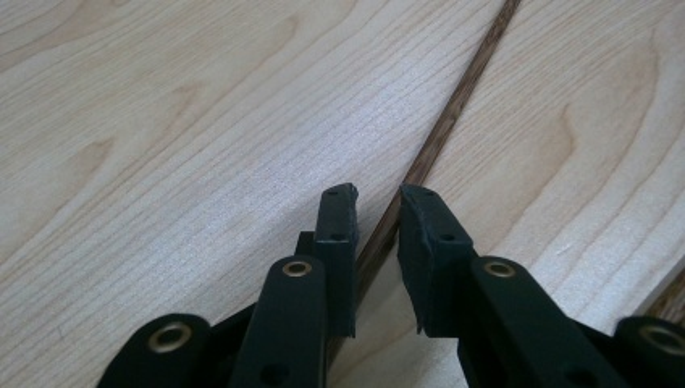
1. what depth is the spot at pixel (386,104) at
12.7cm.
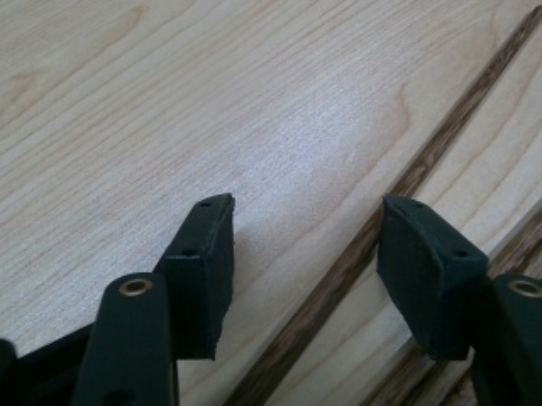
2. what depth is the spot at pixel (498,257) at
10.5cm.
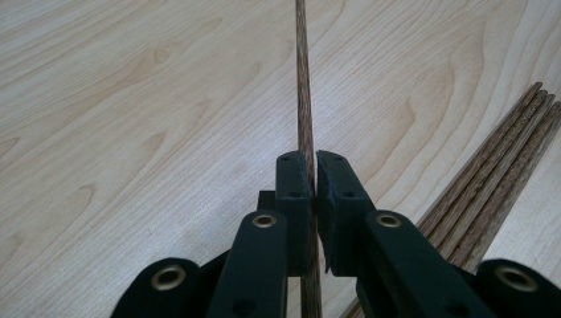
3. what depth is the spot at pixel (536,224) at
15.6cm.
